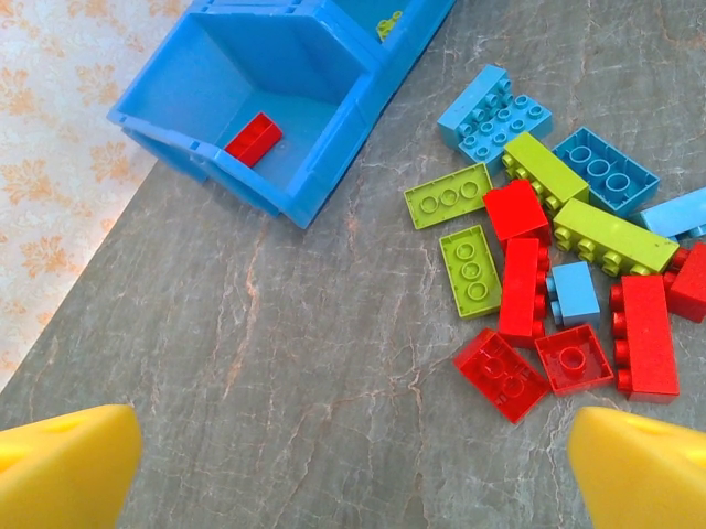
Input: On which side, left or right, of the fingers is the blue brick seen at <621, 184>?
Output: right
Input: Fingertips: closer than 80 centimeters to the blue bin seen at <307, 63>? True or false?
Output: true
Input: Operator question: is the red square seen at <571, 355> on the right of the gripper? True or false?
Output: true
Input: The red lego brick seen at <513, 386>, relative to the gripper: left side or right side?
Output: right
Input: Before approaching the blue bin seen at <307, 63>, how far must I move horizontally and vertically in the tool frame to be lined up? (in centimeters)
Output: left by 4.6 centimeters, up by 6.6 centimeters
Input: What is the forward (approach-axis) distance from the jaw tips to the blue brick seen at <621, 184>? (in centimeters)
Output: 20.3 centimeters
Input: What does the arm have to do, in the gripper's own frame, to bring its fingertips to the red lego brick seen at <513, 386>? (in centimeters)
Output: right by 9.7 centimeters, down by 10.7 centimeters, forward by 13.5 centimeters
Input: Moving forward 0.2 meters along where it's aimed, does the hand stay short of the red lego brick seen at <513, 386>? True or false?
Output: false
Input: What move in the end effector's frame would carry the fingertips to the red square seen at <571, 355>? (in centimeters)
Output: right by 12.5 centimeters, down by 8.2 centimeters, forward by 13.3 centimeters
